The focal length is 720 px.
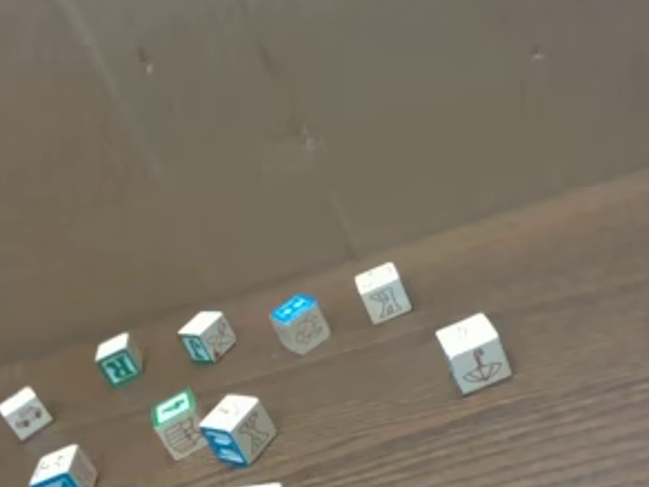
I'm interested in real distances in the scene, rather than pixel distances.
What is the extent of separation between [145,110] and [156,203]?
88 mm

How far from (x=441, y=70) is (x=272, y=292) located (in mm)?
243

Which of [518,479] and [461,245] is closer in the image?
[518,479]

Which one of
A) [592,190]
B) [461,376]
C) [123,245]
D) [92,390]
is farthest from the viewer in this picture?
[123,245]

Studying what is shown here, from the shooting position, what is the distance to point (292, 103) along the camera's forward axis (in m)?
0.610

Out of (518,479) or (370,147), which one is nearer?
(518,479)

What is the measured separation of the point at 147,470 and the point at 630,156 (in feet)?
1.428

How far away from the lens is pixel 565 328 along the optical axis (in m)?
0.434

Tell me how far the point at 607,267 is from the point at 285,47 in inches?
11.78

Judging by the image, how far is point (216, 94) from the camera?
2.023 feet

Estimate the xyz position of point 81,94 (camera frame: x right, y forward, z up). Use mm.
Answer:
(-215, 639, 131)

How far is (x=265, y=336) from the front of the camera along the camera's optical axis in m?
0.587

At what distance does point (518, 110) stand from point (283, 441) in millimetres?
319

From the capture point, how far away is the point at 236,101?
2.023 ft

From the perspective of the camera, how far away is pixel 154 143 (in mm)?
647

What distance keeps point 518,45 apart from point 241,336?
12.49 inches

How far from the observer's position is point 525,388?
398mm

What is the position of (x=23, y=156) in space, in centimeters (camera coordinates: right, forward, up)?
(-28.5, 67.9, 8.1)

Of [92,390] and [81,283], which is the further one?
[81,283]

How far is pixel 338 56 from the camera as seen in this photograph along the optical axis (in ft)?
1.923

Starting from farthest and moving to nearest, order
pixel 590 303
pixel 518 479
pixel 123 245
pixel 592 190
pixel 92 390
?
pixel 123 245
pixel 92 390
pixel 592 190
pixel 590 303
pixel 518 479

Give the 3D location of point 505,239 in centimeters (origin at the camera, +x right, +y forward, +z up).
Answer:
(14.1, 57.1, 0.3)

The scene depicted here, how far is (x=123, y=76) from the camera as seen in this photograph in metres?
0.624
